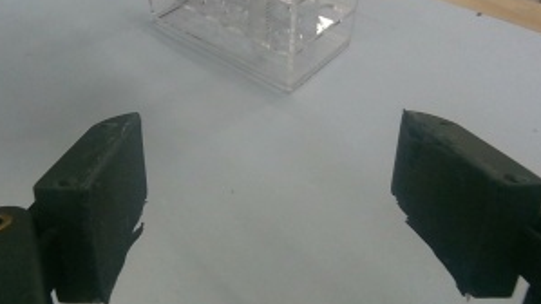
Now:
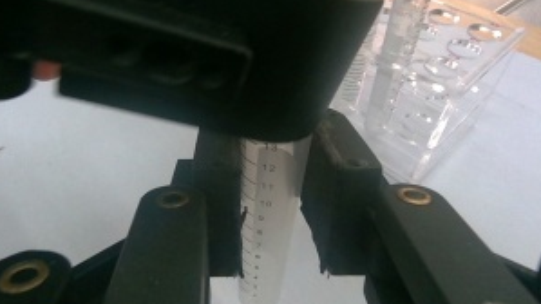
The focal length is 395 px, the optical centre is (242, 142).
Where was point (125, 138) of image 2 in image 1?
[53, 75]
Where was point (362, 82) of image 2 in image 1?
[241, 7]
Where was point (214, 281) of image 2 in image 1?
hidden
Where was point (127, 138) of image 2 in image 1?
[55, 75]
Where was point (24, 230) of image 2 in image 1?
out of view
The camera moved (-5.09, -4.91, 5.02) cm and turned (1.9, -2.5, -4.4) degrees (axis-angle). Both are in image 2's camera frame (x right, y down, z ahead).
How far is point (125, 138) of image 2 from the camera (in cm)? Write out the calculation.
In image 1: (53, 75)
Lens distortion: small
Without the rotation = (53, 75) rotated by (-1.9, 2.5, 4.4) degrees = (80, 76)
Shift in y = 76 - 138 = -62 px
Pixels from centre = 76 - 142 = -66 px
Depth = (focal length * move down - pixels from centre * move ahead) / shift = (395 * (-4.91) - (-66) * 5.02) / (-62) = (-1939.45 - (-331.32)) / (-62) = -1608.13 / (-62) = 25.9 cm
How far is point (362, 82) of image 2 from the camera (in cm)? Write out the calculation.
In image 1: (241, 7)
Lens distortion: small
Without the rotation = (241, 7) rotated by (-1.9, 2.5, 4.4) degrees = (268, 22)
Shift in x = 268 - 362 = -94 px
Pixels from centre = 268 - 242 = 26 px
Depth = (focal length * move right - pixels from centre * move ahead) / shift = (395 * (-5.09) - 26 * 5.02) / (-94) = (-2010.55 - 130.52) / (-94) = -2141.07 / (-94) = 22.8 cm
